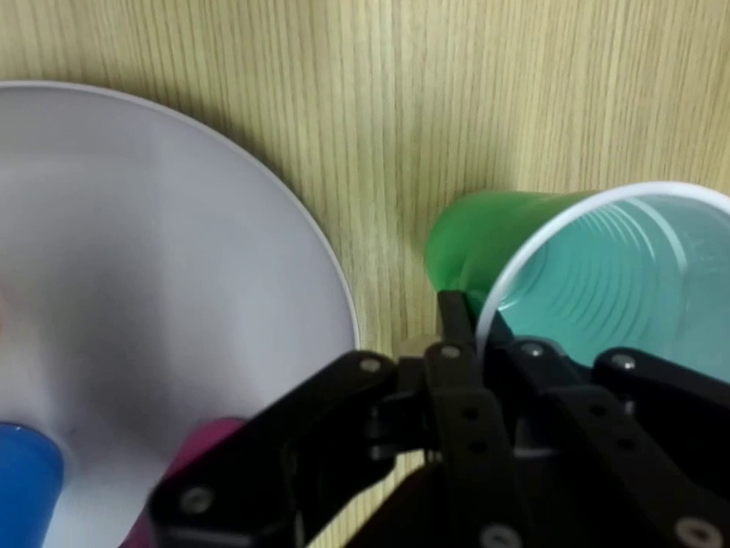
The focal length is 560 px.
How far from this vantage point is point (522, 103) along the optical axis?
262mm

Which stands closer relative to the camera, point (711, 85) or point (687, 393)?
point (687, 393)

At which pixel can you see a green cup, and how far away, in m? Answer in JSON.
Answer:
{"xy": [501, 236], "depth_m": 0.160}

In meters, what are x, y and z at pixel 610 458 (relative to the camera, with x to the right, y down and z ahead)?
(0.039, 0.029, 0.088)

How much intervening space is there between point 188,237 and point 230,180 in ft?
0.113

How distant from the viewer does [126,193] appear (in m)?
0.253

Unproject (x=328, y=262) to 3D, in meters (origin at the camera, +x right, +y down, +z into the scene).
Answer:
(-0.018, -0.006, 0.270)

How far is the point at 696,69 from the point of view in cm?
26.6

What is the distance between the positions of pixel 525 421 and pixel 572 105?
18.9cm

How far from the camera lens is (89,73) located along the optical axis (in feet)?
0.772

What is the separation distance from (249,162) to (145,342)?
107 mm

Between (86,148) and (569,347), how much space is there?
22.1cm

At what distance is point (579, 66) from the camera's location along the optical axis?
25.9 centimetres

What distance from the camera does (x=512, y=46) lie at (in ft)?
0.827

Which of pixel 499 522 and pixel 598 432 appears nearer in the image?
pixel 499 522

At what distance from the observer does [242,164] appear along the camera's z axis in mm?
253

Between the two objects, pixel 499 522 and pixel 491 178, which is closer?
pixel 499 522

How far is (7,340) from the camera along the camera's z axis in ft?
0.887
